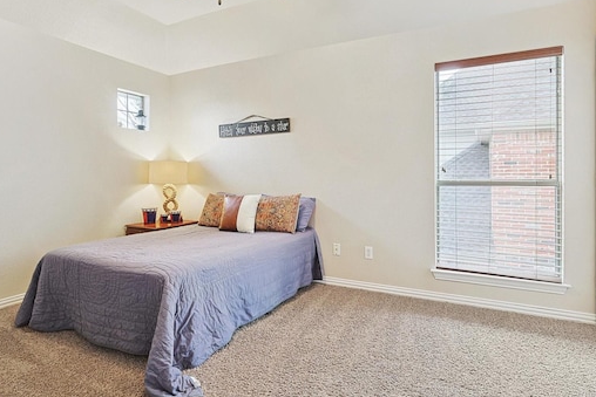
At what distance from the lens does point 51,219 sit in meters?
3.28

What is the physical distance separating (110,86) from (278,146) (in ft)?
6.50

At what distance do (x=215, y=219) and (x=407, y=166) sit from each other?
2023 mm

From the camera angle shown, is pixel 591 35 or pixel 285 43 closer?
pixel 591 35

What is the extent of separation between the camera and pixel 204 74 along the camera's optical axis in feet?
13.9

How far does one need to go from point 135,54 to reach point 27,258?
8.16ft

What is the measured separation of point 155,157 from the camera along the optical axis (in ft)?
14.4

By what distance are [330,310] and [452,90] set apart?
7.18 feet

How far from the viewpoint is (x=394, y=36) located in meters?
3.24

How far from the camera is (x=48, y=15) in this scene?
3111 mm

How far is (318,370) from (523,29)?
2.98m

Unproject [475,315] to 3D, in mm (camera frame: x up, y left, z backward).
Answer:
(-918, -1400, -2886)

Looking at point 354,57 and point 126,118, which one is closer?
point 354,57

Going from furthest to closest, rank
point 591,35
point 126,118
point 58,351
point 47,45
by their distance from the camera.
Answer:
point 126,118
point 47,45
point 591,35
point 58,351

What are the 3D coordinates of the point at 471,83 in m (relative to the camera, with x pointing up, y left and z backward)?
(1.00, -1.50, -3.05)

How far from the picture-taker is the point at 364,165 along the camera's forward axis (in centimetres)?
344

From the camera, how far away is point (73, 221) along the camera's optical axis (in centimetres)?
348

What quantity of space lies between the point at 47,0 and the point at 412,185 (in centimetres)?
378

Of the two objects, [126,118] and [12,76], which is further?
[126,118]

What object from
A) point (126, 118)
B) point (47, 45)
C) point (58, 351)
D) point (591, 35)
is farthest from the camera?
point (126, 118)

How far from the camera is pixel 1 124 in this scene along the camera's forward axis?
2.86m

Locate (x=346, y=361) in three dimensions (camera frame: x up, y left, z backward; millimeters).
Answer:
(-966, -287, -2165)

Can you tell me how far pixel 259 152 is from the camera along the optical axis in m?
3.94
